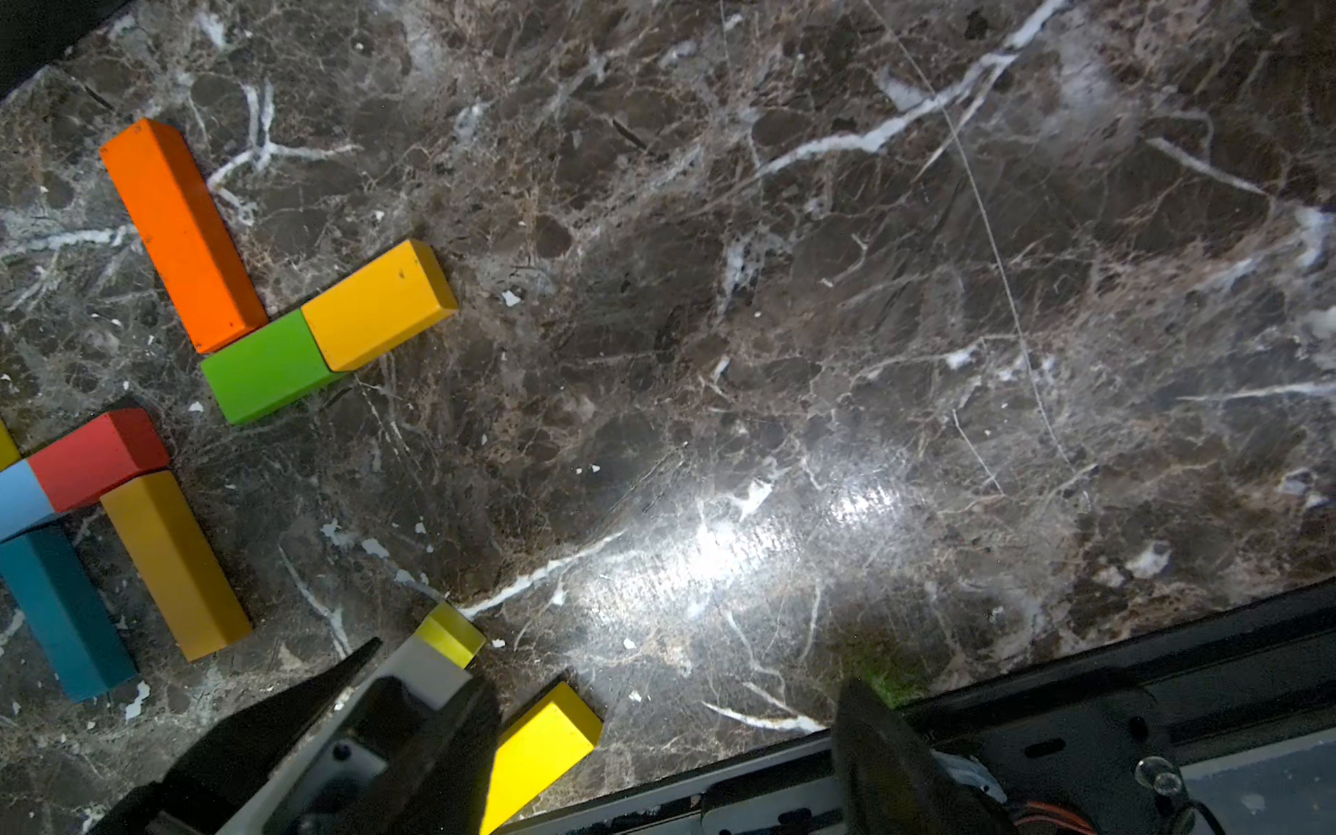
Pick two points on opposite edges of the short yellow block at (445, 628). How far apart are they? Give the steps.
Real size ~ 2.8 cm
Edge pixels: (428, 615), (476, 652)
Apparent size = sqrt((476 - 428)**2 + (652 - 615)**2) = 61 px
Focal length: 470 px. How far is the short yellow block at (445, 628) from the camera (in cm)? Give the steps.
Distance = focal length * real size / apparent size = 470 * 2.8 / 61 = 21.6 cm
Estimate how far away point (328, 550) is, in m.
0.239
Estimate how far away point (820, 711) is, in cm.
21.8
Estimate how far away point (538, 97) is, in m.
0.190
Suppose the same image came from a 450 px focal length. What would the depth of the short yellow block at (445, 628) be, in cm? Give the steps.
Distance = focal length * real size / apparent size = 450 * 2.8 / 61 = 20.7 cm
